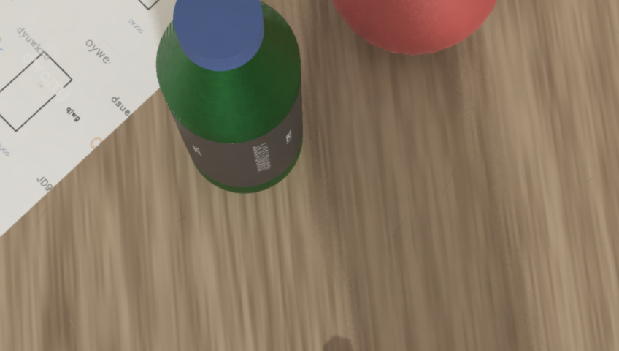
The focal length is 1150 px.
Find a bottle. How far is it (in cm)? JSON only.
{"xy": [233, 91], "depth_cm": 40.8}
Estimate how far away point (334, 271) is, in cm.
53.0
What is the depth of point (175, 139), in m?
0.543
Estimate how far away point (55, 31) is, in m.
0.555
